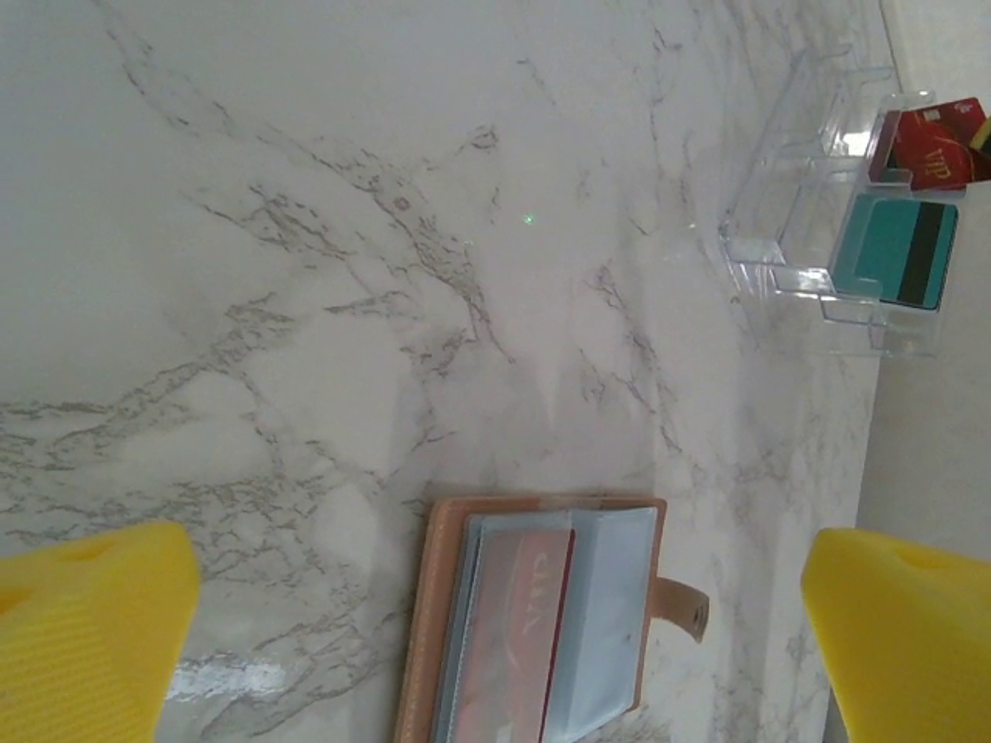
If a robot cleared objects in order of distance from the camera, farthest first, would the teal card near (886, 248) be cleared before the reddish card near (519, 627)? yes
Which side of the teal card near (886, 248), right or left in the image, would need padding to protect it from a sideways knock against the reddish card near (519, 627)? left
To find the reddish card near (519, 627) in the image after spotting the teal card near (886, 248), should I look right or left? left
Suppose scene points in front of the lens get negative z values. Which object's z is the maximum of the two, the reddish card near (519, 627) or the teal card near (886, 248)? the reddish card
